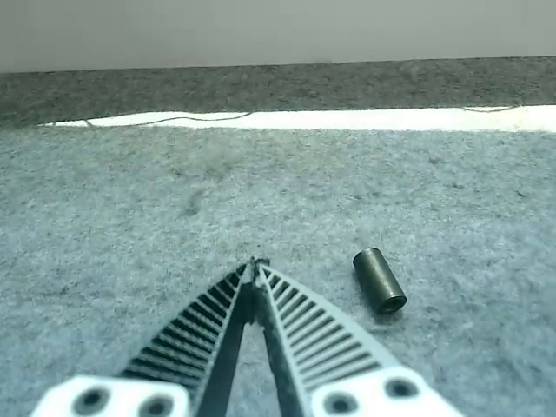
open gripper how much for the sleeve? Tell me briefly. Probably around 20 mm.
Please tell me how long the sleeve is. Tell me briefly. Maybe 38 mm.
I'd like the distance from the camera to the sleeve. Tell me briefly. About 216 mm.
